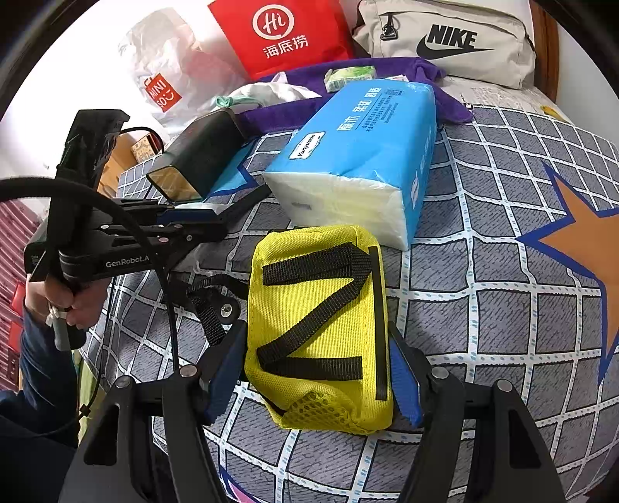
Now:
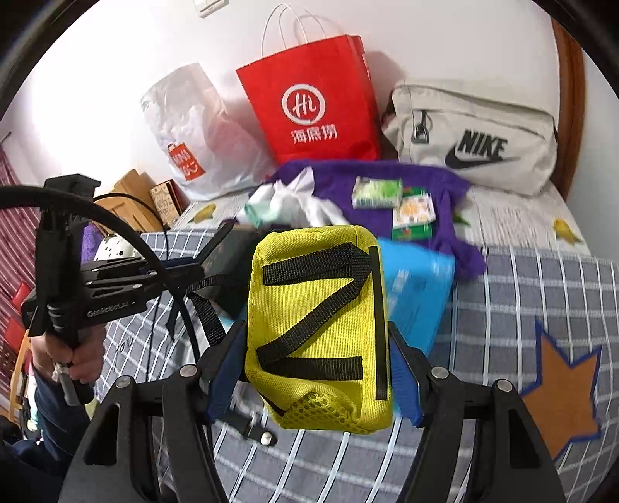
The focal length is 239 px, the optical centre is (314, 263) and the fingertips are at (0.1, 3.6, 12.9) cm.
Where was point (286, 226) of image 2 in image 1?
[258, 105]
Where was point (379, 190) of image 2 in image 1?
[351, 72]
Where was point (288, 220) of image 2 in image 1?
[259, 99]
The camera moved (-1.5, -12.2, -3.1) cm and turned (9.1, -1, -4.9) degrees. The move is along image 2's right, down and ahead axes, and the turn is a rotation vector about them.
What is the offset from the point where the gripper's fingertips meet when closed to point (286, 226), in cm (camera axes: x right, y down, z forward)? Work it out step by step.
Same point in image 1: (258, 105)
Lens distortion: too large to triangulate
Depth: about 32.8 cm
Right of the camera = (x - centre x) * depth / focal length = (286 - 314) * 32.8 / 239 = -3.8 cm
Down from the camera = (y - centre y) * depth / focal length = (226 - 263) * 32.8 / 239 = -5.1 cm
Offset = (right, down, depth) - fingertips = (-3.8, -5.1, 32.8) - (0.1, 3.6, 12.9) = (-3.9, -8.7, 19.9) cm
If I closed now, would that point be between the fingertips? no
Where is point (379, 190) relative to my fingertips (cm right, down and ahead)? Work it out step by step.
Same point in image 1: (351, 72)
Lens distortion: too large to triangulate
Depth: about 33.5 cm
Right of the camera: about 9.7 cm
Down from the camera: about -10.8 cm
Offset = (right, down, depth) - fingertips = (9.7, -10.8, 33.5) - (0.1, 3.6, 12.9) = (9.6, -14.4, 20.6) cm
If I closed now, would that point be between the fingertips? no
